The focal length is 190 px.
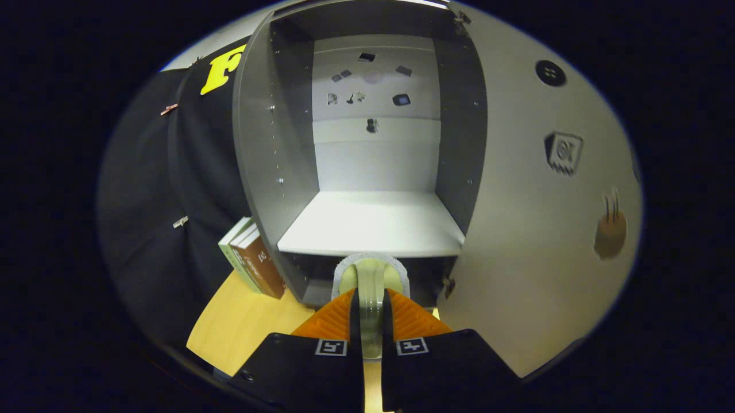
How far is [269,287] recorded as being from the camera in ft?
1.487

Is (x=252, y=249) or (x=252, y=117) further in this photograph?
(x=252, y=249)

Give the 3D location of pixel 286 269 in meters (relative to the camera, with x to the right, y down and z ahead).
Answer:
(-0.180, 0.132, 0.348)

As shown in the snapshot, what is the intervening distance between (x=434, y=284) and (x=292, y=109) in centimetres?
58.5

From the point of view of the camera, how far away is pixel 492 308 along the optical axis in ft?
0.588

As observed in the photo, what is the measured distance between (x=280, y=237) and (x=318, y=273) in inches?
7.99

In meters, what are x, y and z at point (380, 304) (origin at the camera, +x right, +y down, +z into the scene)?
(0.006, 0.079, 0.127)

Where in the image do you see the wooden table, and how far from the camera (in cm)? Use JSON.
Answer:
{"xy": [241, 326], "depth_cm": 37.0}

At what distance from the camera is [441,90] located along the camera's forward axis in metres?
0.367

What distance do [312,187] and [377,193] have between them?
18.6 centimetres

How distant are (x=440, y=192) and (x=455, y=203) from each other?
0.359ft

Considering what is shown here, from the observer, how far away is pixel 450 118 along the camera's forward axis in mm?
360

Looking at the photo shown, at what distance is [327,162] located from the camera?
1.690ft

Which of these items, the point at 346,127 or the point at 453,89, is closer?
the point at 453,89

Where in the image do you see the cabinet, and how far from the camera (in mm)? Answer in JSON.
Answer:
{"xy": [367, 143], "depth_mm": 480}

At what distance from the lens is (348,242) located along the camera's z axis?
1.081 feet

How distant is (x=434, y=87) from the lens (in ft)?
1.225

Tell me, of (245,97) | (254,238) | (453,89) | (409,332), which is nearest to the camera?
(409,332)

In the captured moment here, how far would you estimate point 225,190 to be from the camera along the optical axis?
676 millimetres
